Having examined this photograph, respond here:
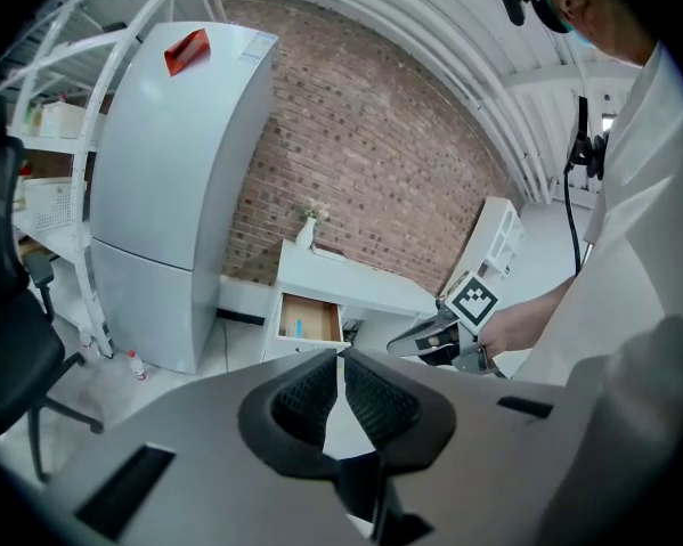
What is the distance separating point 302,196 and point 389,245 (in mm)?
872

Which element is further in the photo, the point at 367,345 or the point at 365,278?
the point at 367,345

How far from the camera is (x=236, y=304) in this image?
1.306 m

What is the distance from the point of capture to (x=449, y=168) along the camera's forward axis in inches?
54.02

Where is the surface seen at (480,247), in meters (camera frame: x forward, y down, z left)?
(1.631, -0.274, -1.588)

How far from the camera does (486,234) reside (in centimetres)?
159.0

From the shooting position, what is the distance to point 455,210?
160.6cm

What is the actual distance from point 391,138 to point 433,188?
0.629m

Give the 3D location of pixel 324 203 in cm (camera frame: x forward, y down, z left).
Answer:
(114.0, -48.6, 12.0)

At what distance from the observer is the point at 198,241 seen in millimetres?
540

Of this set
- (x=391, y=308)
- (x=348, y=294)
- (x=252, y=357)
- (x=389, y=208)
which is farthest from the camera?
(x=389, y=208)

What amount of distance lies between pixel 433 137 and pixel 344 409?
92.13 inches

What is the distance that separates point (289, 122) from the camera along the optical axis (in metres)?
0.898

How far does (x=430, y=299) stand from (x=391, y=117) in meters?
1.558

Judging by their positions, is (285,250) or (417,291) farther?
(417,291)

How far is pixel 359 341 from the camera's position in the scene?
5.286 feet

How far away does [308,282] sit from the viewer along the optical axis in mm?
767
